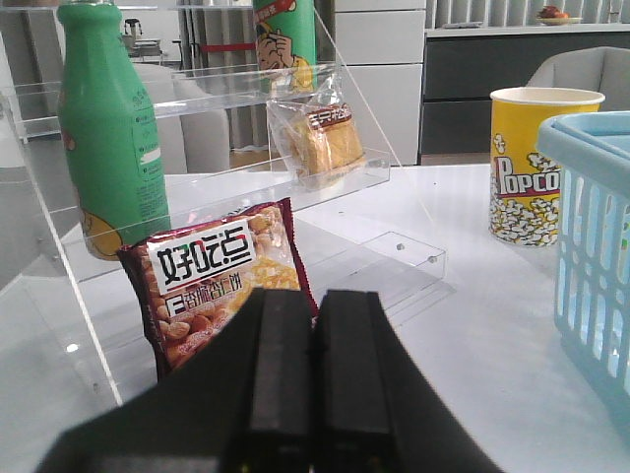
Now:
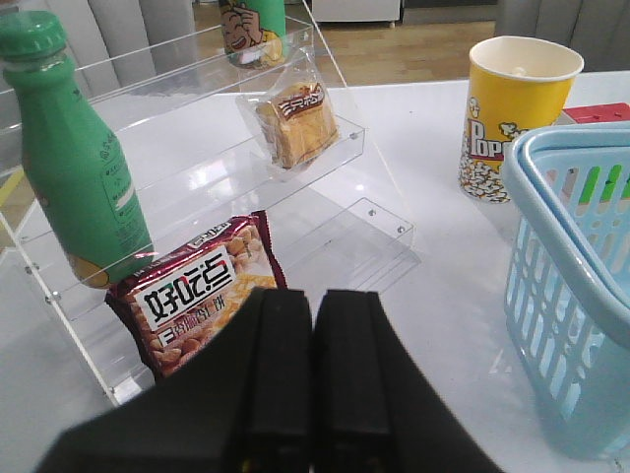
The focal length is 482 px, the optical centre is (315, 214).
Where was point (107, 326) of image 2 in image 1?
[113, 336]
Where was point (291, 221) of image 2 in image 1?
[315, 259]
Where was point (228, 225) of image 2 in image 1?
[252, 206]
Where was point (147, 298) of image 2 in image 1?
[160, 254]
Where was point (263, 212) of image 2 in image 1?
[288, 201]
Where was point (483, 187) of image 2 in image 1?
[517, 229]
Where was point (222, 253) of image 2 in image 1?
[244, 227]
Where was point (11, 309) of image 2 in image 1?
[12, 324]
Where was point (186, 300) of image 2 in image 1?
[201, 267]
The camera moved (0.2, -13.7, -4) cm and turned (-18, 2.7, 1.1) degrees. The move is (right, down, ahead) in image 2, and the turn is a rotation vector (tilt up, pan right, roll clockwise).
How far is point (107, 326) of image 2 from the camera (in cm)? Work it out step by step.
Same point in image 1: (113, 336)
Lens distortion: small
Corrected for the turn = (113, 336) rotated by (18, -2.7, -1.1) degrees = (93, 187)
Disparity in y = 187 − 326 = -139 px
Pixels from centre = 187 − 214 = -27 px
Depth = (focal length × move down − pixels from centre × move ahead) / disparity = (482 × (-13.7) − (-27) × (-4)) / (-139) = (-6603.4 − 108) / (-139) = -6711.4 / (-139) = 48.3 cm
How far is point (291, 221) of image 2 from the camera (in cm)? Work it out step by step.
Same point in image 1: (315, 259)
Lens distortion: small
Corrected for the turn = (315, 259) rotated by (18, -2.7, -1.1) degrees = (291, 106)
Disparity in y = 106 − 221 = -115 px
Pixels from centre = 106 − 214 = -108 px
Depth = (focal length × move down − pixels from centre × move ahead) / disparity = (482 × (-13.7) − (-108) × (-4)) / (-115) = (-6603.4 − 432) / (-115) = -7035.4 / (-115) = 61.2 cm
